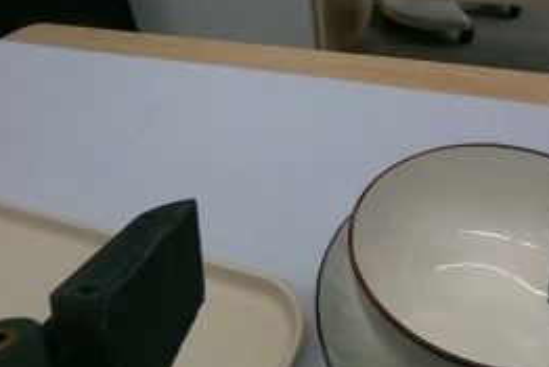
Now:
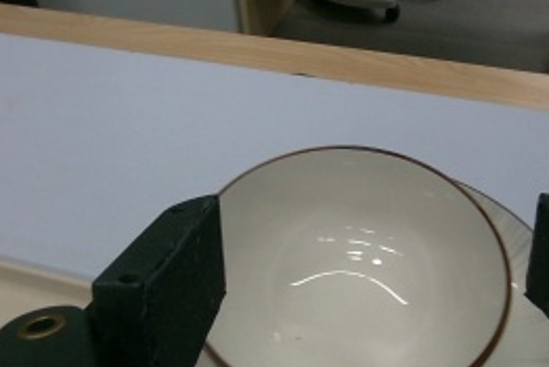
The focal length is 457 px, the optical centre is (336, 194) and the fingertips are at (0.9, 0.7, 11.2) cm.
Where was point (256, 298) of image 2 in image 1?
[394, 286]
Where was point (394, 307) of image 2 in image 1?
[533, 300]
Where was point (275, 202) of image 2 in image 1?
[416, 195]
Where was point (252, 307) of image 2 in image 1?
[391, 293]
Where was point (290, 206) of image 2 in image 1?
[429, 200]
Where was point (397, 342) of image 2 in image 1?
[539, 333]
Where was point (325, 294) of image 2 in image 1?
[462, 285]
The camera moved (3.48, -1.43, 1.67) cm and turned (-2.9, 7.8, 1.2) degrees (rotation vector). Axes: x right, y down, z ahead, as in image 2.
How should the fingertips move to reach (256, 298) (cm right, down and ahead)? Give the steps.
Match in image 1: (394, 286)
Lens distortion: small
Corrected for the turn = (394, 286) rotated by (2.9, -7.8, -1.2) degrees = (333, 261)
Shift in x = 333 - 256 = 77 px
Pixels from centre = 333 - 336 = -3 px
Depth = (focal length * move right - pixels from centre * move ahead) / shift = (457 * 3.48 - (-3) * 1.67) / 77 = (1590.36 - (-5.01)) / 77 = 1595.37 / 77 = 20.7 cm
Right of the camera = (x - centre x) * depth / focal length = (256 - 336) * 20.7 / 457 = -3.6 cm
Down from the camera = (y - centre y) * depth / focal length = (298 - 194) * 20.7 / 457 = 4.7 cm
Offset = (right, down, depth) - fingertips = (-3.6, 4.7, 20.7) - (0.9, 0.7, 11.2) = (-4.5, 4.0, 9.5) cm
Between the fingers? no
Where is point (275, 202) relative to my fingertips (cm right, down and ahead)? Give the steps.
Match in image 1: (416, 195)
Lens distortion: small
Corrected for the turn = (416, 195) rotated by (2.9, -7.8, -1.2) degrees = (353, 171)
Shift in x = 353 - 275 = 78 px
Pixels from centre = 353 - 336 = 17 px
Depth = (focal length * move right - pixels from centre * move ahead) / shift = (457 * 3.48 - 17 * 1.67) / 78 = (1590.36 - 28.39) / 78 = 1561.97 / 78 = 20.0 cm
Right of the camera = (x - centre x) * depth / focal length = (275 - 336) * 20.0 / 457 = -2.7 cm
Down from the camera = (y - centre y) * depth / focal length = (202 - 194) * 20.0 / 457 = 0.4 cm
Offset = (right, down, depth) - fingertips = (-2.7, 0.4, 20.0) - (0.9, 0.7, 11.2) = (-3.6, -0.3, 8.8) cm
Between the fingers? no
